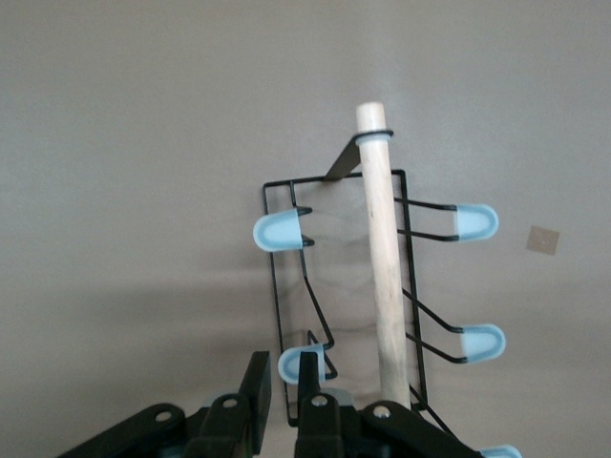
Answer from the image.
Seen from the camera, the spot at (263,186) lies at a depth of thirty-four centimetres.
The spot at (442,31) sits thirty-four centimetres from the camera.
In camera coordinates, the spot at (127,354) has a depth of thirty-five centimetres.
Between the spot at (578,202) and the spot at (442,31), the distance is twenty-one centimetres.
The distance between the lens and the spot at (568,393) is thirty-six centimetres.
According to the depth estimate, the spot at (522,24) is thirty-five centimetres from the camera.
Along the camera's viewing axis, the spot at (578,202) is thirty-five centimetres out.
